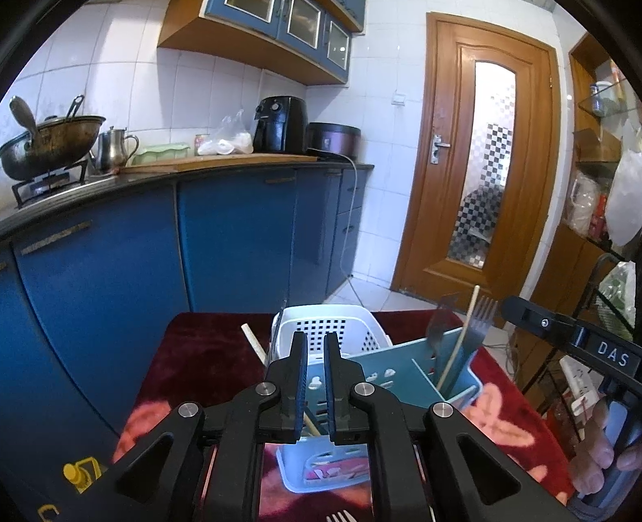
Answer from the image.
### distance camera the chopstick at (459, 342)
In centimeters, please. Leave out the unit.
20.7

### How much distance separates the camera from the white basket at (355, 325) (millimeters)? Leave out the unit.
325

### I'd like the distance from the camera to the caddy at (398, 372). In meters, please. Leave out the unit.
0.203

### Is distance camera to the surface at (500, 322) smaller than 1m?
No

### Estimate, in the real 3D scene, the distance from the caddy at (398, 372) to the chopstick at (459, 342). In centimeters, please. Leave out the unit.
6.8

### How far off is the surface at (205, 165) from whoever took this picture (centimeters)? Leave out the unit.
48.4

